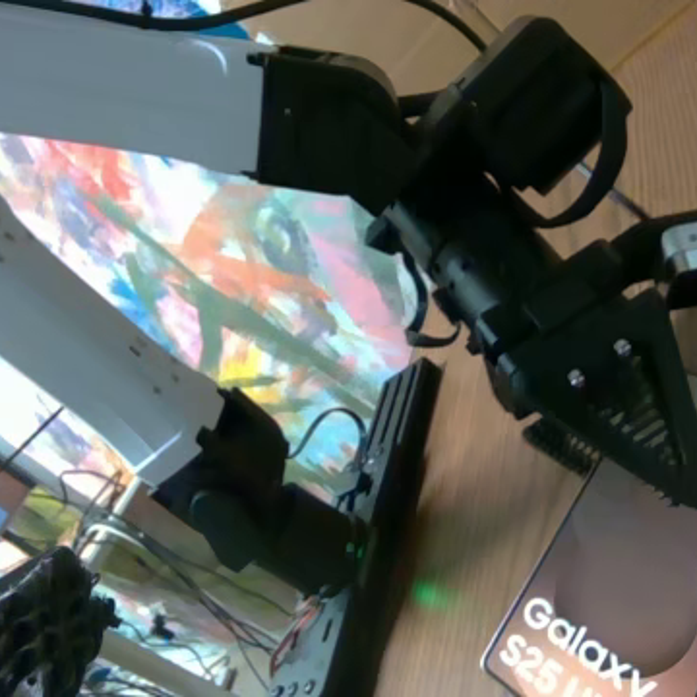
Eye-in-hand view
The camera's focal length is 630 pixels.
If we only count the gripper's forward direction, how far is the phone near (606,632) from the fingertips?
12.9 cm

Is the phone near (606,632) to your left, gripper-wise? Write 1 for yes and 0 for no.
0

